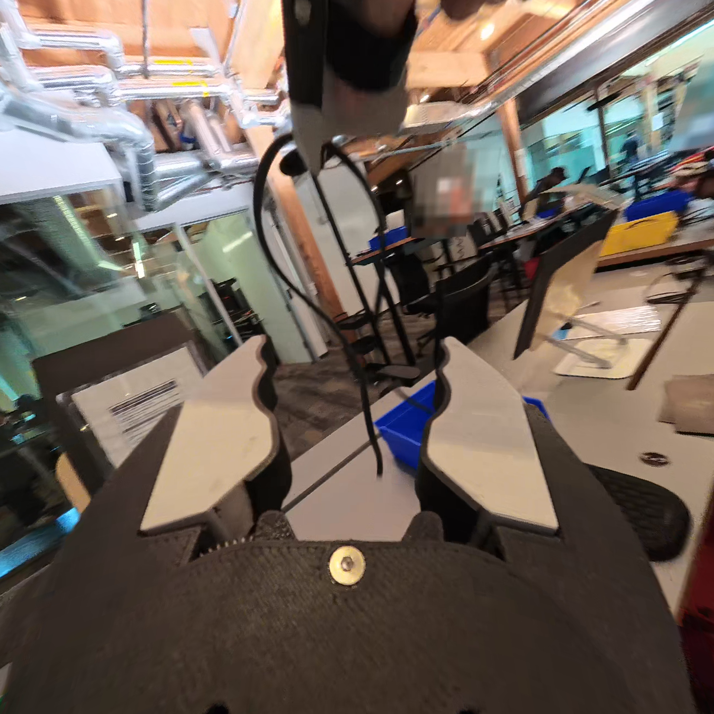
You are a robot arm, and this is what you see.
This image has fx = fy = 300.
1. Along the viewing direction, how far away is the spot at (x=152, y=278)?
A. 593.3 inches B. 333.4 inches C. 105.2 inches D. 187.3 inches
D
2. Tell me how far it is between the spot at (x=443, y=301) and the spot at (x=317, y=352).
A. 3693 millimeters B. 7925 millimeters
A
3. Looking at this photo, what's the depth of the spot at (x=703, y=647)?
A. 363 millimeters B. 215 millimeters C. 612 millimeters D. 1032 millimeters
A
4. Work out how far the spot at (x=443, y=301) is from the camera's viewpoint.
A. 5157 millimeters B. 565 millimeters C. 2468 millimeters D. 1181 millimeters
D
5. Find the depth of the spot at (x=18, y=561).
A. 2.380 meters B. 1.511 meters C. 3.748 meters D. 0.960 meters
A
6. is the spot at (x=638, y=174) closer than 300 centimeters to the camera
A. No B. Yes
A
